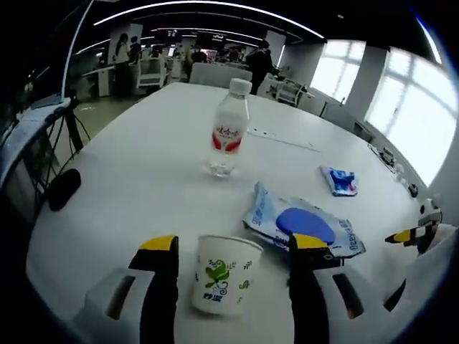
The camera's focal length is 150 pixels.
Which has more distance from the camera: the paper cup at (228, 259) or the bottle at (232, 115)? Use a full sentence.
For the bottle at (232, 115) versus the paper cup at (228, 259), the deeper object is the bottle.
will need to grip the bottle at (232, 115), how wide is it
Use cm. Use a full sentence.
To grasp the bottle at (232, 115), the gripper must open about 5.0 cm.
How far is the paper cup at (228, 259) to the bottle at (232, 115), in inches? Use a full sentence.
The real-world distance between the paper cup at (228, 259) and the bottle at (232, 115) is approximately 7.1 in.
